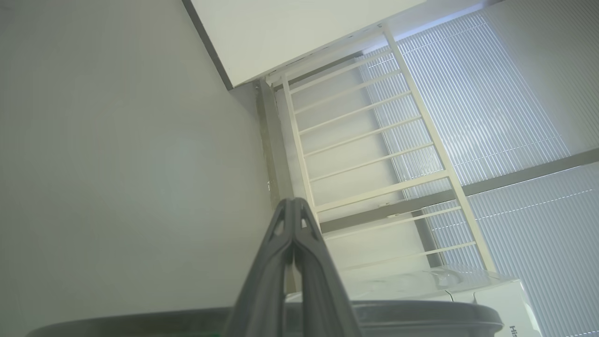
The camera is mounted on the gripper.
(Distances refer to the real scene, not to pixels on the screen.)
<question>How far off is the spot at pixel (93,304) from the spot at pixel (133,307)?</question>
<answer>8.8 centimetres</answer>
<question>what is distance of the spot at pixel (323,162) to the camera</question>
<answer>128.2 centimetres</answer>
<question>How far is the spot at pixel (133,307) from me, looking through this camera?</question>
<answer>50.5 centimetres</answer>
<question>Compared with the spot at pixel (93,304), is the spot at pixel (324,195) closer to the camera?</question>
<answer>no</answer>
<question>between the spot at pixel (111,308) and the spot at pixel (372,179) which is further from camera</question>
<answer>the spot at pixel (372,179)</answer>
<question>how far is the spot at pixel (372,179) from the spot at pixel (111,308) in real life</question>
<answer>105.7 centimetres</answer>
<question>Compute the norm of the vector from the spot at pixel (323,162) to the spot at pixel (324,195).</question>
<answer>18.6 centimetres</answer>
